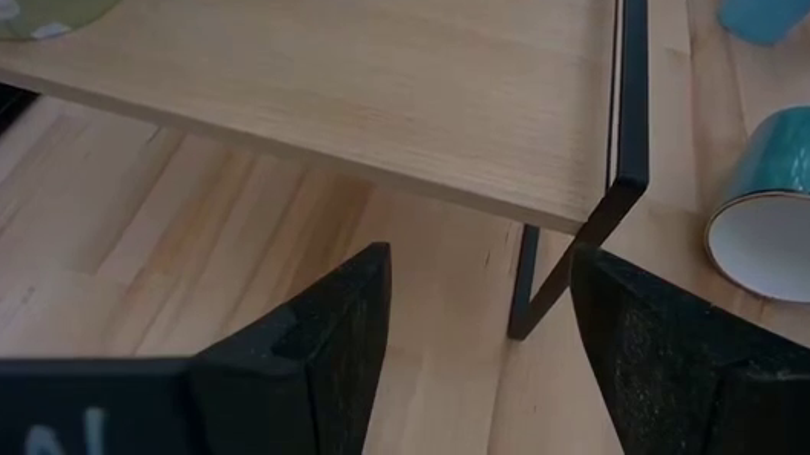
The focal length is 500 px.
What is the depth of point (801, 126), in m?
0.34
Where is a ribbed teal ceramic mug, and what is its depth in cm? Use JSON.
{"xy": [796, 247], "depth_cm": 32.2}
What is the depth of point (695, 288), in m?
0.35
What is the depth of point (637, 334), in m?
0.08
